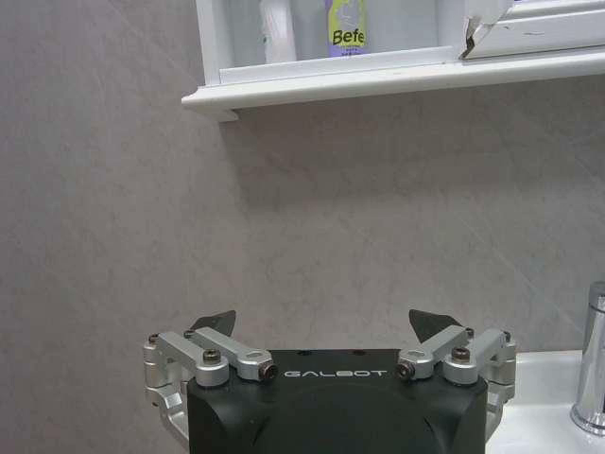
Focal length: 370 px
i need the depth for the spot at (380, 323)
[metres] Answer: 0.555
what is distance of the spot at (19, 16) to the camera
[metres] Answer: 0.518
Does the spot at (287, 53) lie farther from the camera than the spot at (127, 340)? Answer: no
What's the straight distance from the spot at (283, 338) over to the spot at (207, 155) (metres)? Answer: 0.294
